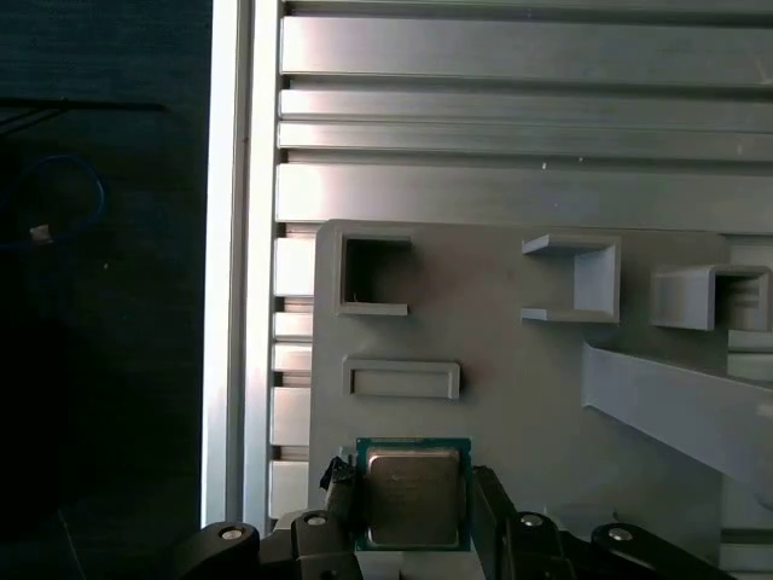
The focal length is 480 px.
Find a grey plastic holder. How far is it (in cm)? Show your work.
Pixel: (696, 296)
Endpoints: (710, 330), (712, 265)
Apparent size = √((712 − 710)² + (330 − 265)²) = 65 px
Physical size ≈ 2.9 cm
Depth = focal length × physical size / apparent size = 480 × 2.9 / 65 = 21.4 cm
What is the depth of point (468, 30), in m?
0.255
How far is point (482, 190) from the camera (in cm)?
25.5
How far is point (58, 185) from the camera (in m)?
1.119
